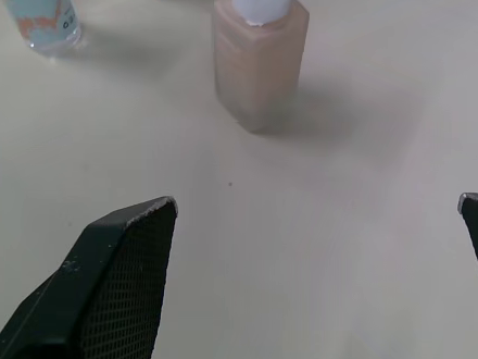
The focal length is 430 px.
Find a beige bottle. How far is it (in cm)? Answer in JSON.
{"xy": [259, 22], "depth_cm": 17.5}
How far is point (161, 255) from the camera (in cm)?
8.9
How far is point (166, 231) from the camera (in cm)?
9.5
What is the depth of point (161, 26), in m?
0.262
